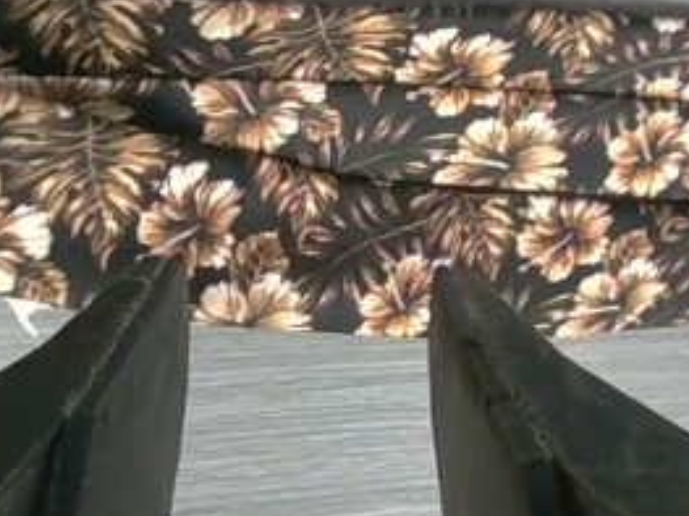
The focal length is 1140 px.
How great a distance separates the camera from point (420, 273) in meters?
0.24

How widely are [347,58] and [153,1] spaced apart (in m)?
0.04

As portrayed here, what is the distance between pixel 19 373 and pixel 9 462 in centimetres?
2.2

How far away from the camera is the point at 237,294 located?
22.1 centimetres

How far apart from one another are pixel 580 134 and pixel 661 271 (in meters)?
0.05

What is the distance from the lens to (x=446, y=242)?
24.8 cm

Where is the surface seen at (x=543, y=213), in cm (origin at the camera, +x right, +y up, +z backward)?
(4.5, 1.1, -26.1)

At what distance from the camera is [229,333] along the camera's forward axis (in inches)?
9.84

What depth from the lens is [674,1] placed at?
0.24m

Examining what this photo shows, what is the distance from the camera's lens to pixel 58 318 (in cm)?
23.1

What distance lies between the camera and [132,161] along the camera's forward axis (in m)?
0.19

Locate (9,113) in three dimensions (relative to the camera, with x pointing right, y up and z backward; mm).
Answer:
(-52, 23, -174)

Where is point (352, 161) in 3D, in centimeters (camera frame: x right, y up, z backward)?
(0.2, 2.0, -23.2)

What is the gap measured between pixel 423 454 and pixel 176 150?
13.0 centimetres

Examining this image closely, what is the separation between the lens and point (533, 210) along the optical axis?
0.26 meters

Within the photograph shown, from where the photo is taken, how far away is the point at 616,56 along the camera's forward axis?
0.24 metres

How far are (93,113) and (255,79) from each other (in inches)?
1.28

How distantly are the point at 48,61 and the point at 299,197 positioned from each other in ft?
0.19
